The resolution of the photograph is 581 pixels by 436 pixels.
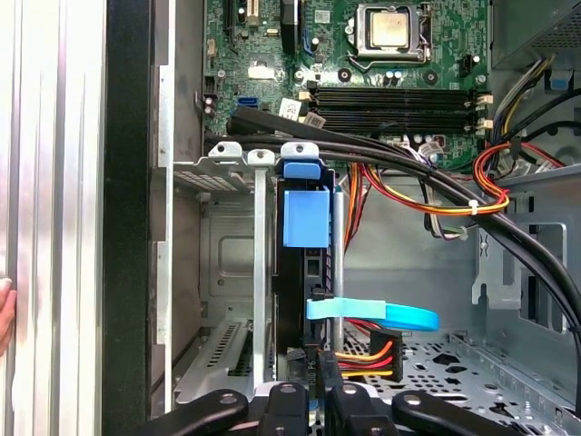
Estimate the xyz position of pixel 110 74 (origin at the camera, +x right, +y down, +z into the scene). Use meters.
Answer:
(-0.075, -0.062, 0.148)

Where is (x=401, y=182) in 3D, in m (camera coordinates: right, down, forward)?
(0.100, -0.037, 0.324)

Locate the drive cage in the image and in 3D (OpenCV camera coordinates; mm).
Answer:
[227,273], at (-56, 45, 318)

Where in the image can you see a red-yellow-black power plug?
(368, 355)

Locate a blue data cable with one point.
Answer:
[381, 314]

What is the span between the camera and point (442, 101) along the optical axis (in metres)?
0.304

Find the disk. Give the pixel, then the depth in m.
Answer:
[305, 290], 0.167 m

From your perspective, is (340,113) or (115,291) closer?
(115,291)

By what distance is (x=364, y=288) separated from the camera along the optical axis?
32.3cm

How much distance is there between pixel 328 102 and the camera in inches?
11.82

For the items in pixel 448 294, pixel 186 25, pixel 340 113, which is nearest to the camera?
pixel 186 25

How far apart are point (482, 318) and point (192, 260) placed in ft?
0.858

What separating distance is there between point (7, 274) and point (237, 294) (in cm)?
21.0

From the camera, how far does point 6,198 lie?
12.62 inches

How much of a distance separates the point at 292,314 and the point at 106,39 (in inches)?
5.70

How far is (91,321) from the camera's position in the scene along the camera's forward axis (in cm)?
32.3

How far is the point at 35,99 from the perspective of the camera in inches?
12.64

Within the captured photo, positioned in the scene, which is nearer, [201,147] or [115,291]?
[115,291]

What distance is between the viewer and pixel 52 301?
0.322m

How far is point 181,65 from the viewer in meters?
0.249

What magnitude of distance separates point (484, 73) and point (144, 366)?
0.340 meters
